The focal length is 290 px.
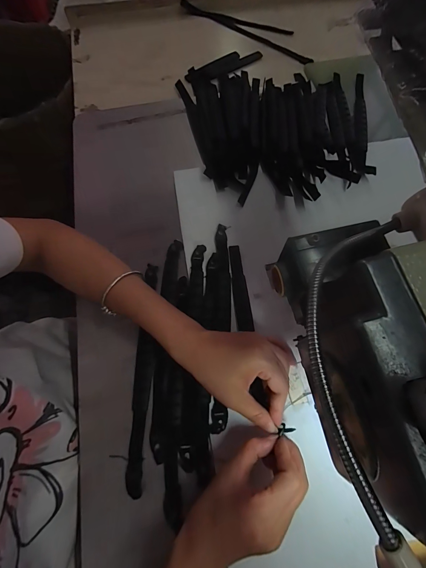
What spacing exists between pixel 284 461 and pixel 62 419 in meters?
0.219

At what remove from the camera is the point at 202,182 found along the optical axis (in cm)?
41.2

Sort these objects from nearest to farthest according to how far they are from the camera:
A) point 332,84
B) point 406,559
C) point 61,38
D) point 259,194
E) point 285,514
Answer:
point 406,559
point 285,514
point 259,194
point 332,84
point 61,38

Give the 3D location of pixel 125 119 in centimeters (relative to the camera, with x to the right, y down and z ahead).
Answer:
(-13.7, -26.9, 45.3)

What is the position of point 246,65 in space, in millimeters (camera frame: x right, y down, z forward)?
(64, -413, 495)

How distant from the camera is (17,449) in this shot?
0.294m

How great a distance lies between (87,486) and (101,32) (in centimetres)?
72.0

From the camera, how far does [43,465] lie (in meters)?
0.324

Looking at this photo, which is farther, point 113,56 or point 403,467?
point 113,56

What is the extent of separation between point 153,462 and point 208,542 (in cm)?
8.8

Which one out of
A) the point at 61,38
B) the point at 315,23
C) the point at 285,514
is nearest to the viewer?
the point at 285,514

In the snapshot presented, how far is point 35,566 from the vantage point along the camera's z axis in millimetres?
323

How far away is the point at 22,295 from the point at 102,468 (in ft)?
0.934

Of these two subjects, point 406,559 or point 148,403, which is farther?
point 148,403

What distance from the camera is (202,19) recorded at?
526mm

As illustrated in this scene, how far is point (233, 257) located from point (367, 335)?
267 millimetres

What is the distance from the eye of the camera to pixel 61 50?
1.985ft

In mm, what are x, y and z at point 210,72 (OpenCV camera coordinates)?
(-2, -387, 486)

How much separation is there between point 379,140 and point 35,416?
1.836 feet

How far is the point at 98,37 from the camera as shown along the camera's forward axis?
1.672 ft

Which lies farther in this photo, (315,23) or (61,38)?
(61,38)

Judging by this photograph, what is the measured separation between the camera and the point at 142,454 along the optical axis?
12.93 inches

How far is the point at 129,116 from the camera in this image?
0.455 meters
